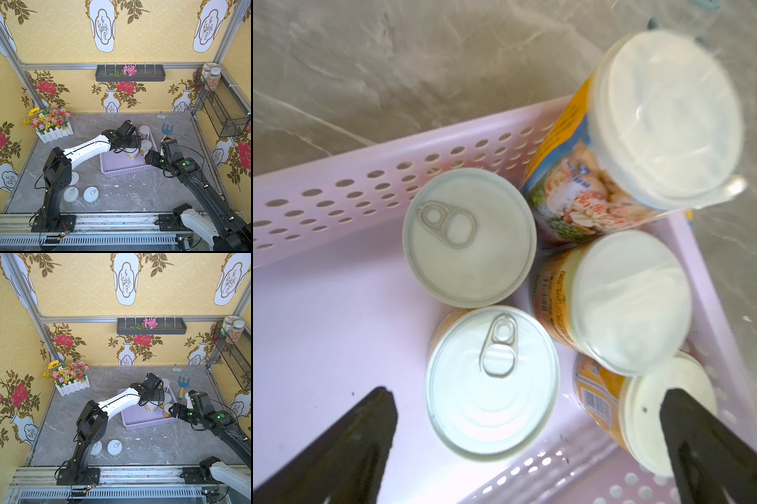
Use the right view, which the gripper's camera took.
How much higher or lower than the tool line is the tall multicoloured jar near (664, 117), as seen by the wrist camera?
Up by 8.0 centimetres
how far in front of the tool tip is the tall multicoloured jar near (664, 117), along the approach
5.0 centimetres
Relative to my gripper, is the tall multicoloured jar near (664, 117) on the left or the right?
Right
